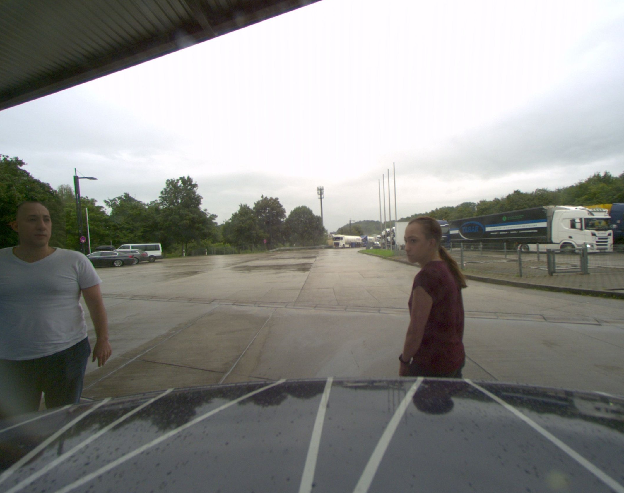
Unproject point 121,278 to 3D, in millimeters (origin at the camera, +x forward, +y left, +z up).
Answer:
(15372, 10329, -1749)

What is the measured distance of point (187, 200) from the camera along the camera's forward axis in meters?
43.3

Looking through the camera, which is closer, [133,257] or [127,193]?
[133,257]

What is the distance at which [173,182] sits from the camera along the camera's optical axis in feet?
144

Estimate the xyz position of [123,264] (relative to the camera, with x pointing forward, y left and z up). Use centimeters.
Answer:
(2411, 1606, -154)

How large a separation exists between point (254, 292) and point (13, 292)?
7641 mm

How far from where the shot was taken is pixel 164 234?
42.5 m

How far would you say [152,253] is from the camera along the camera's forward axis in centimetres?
2937

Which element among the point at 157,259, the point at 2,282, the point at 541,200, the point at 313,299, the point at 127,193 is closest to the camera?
the point at 2,282

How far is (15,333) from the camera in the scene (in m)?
1.63

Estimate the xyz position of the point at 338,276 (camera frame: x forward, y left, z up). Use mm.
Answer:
(12638, -1268, -1423)

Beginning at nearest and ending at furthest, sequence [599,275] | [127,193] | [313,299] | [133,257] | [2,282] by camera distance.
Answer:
[2,282]
[313,299]
[599,275]
[133,257]
[127,193]

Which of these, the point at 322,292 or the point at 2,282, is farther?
the point at 322,292

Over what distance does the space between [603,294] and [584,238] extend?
1815 centimetres

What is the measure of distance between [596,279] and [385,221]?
1018 inches

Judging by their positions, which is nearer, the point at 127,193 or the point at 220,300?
the point at 220,300

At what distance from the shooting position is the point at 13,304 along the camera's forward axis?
1.65 metres

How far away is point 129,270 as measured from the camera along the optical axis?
67.2ft

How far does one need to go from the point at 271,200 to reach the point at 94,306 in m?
57.1

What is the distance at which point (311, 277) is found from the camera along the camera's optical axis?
12602mm

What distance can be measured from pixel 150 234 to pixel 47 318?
47754 mm

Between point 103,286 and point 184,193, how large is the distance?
36.3m

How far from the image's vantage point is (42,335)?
1685 mm
